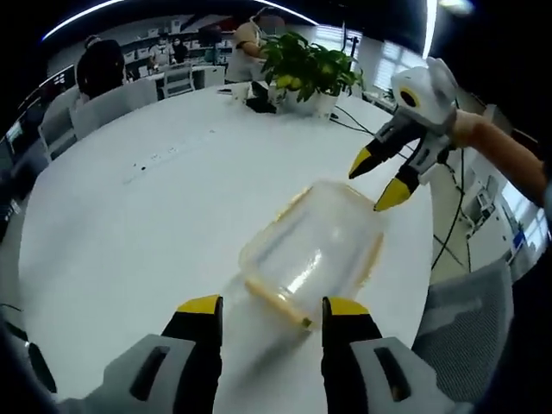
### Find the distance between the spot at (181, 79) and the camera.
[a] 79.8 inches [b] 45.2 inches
a

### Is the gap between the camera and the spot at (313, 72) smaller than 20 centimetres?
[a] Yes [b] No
b

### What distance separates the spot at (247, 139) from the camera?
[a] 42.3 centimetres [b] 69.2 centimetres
a

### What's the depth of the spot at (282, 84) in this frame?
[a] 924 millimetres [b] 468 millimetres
b

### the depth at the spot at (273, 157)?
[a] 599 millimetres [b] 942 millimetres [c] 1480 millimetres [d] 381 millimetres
d

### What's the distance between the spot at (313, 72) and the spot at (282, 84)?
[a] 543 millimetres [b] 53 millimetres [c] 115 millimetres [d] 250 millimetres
c

